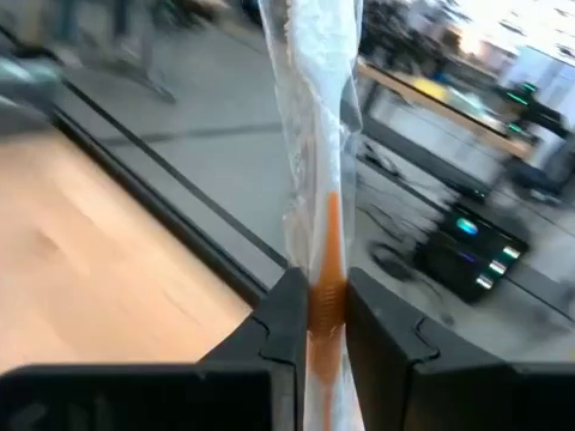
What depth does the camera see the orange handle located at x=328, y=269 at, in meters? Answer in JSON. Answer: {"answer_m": 0.091}
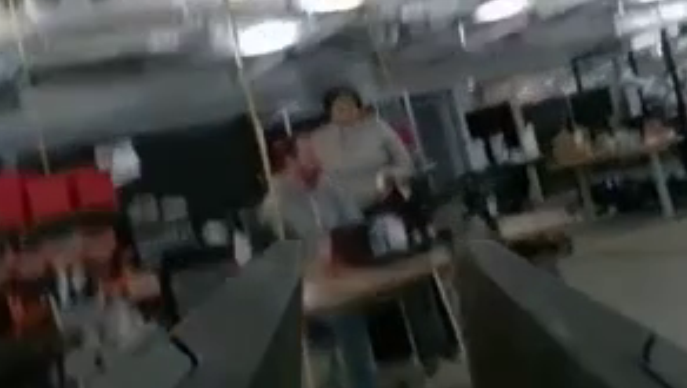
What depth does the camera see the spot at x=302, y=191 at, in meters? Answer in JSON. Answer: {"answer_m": 3.241}
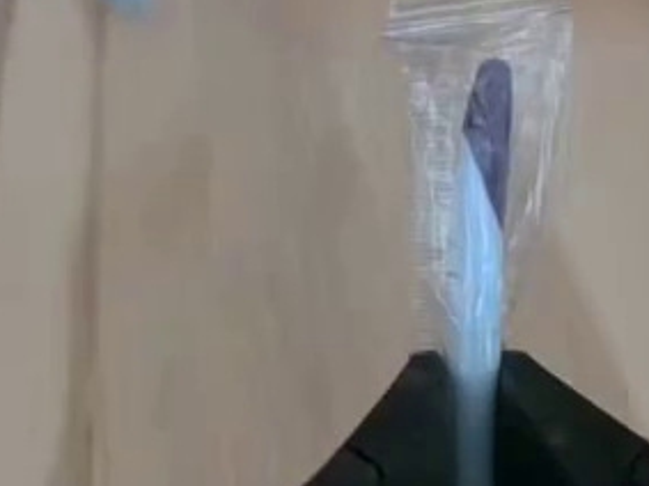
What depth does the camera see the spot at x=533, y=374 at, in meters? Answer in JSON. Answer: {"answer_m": 0.094}
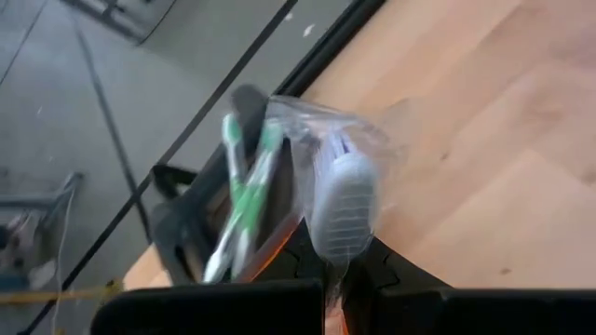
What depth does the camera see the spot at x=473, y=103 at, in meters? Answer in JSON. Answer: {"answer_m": 0.265}
